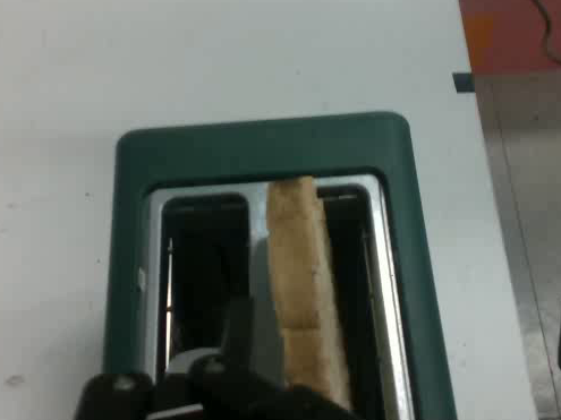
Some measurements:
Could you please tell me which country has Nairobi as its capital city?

Nairobi is the capital city of Kenya.

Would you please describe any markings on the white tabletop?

The white tabletop is mostly plain, with a few small dark specks and smudges.

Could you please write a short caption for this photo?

A robot's gripper reaches over a toaster with a slice of bread in one of its slots.

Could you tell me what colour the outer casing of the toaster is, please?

The outer casing of the toaster is dark green.

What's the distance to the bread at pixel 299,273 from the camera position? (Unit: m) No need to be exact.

Approximately 0.22 m

